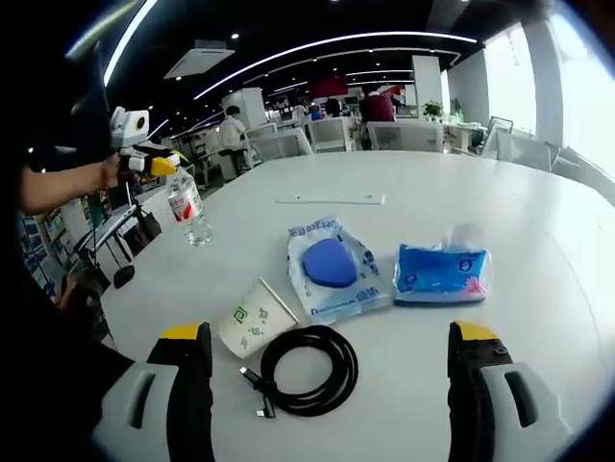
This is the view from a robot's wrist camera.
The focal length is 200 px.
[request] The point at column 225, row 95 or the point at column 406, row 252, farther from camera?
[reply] The point at column 225, row 95
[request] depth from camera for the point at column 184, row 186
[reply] 11.3 in
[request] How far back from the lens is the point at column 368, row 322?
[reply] 9.3 in
